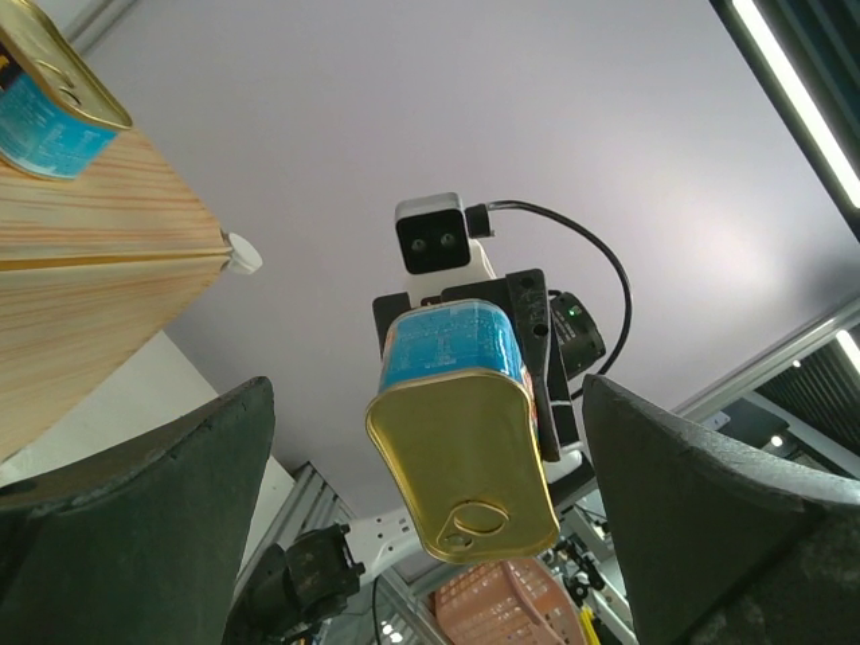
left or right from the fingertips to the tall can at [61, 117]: Left.
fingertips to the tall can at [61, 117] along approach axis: 6.8 inches.
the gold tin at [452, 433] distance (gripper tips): 1.2 inches.
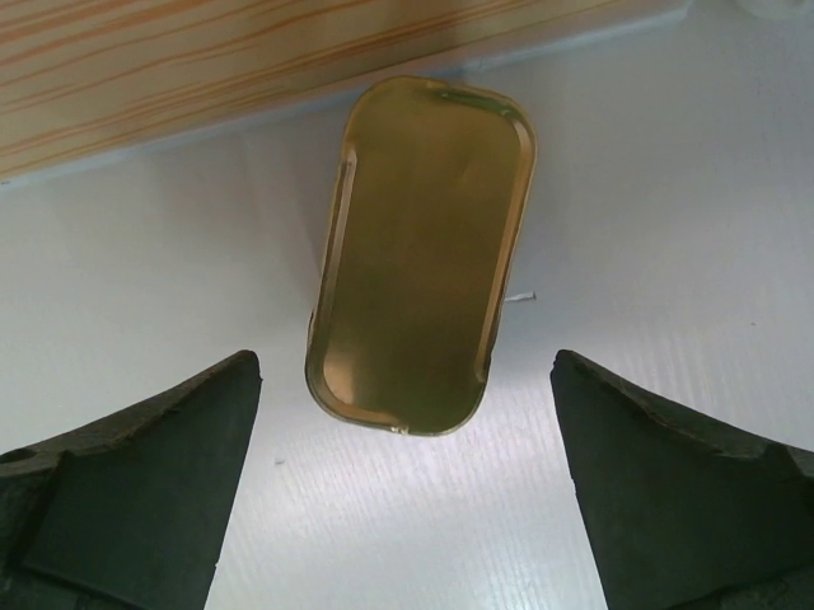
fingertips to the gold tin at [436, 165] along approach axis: 1.1 inches.
